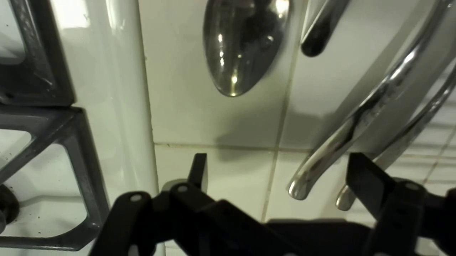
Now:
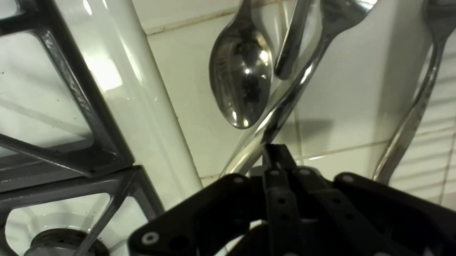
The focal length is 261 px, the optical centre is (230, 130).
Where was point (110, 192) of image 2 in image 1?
[32, 131]
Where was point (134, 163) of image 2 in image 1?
[74, 104]
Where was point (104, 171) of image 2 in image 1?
[28, 101]
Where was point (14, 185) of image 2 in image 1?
out of view
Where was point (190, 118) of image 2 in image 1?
[161, 65]
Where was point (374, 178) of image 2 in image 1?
[343, 190]
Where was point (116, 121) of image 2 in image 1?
[61, 41]
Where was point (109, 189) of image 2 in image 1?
[31, 128]
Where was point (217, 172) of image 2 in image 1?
[177, 140]
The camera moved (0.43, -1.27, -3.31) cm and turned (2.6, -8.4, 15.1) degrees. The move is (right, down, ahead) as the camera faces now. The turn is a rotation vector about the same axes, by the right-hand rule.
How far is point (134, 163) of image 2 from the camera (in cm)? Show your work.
Same point in image 1: (74, 104)
Lens distortion: small
Corrected for the turn = (74, 104) rotated by (-2.6, 8.4, -15.1) degrees = (122, 151)
Parallax in x = 122 - 134 = -12 px
Pixels from centre = 122 - 230 = -108 px
Depth = (focal length * move right - pixels from centre * move ahead) / parallax = (261 * 0.43 - (-108) * (-3.31)) / (-12) = (112.23 - 357.48) / (-12) = -245.25 / (-12) = 20.4 cm
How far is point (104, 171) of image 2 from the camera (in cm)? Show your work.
Same point in image 1: (28, 101)
Lens distortion: small
Corrected for the turn = (28, 101) rotated by (-2.6, 8.4, -15.1) degrees = (84, 159)
Parallax in x = 84 - 104 = -20 px
Pixels from centre = 84 - 230 = -146 px
Depth = (focal length * move right - pixels from centre * move ahead) / parallax = (261 * 0.43 - (-146) * (-3.31)) / (-20) = (112.23 - 483.26) / (-20) = -371.03 / (-20) = 18.6 cm
